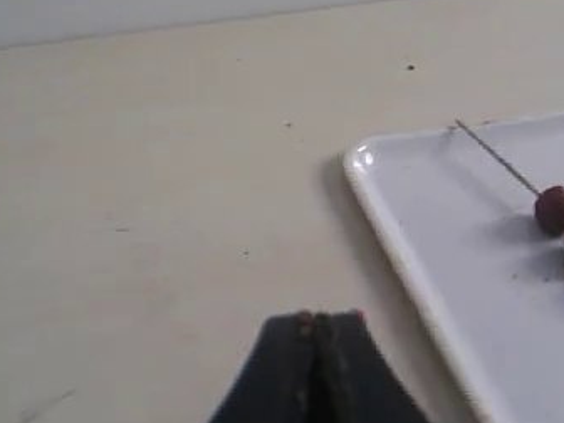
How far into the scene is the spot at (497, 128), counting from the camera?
Somewhere near 55.3 centimetres.
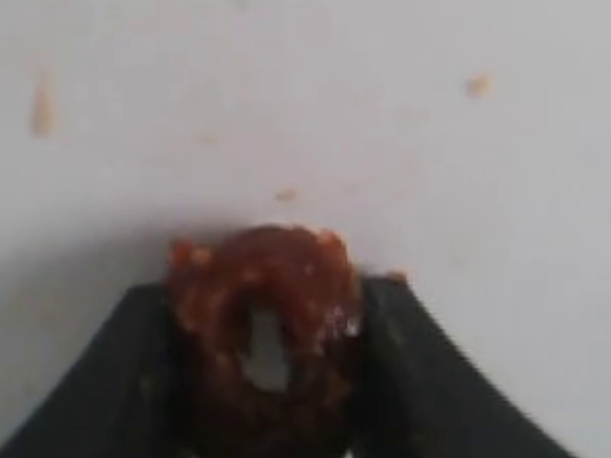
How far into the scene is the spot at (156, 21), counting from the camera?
Somewhere near 11.1 centimetres.
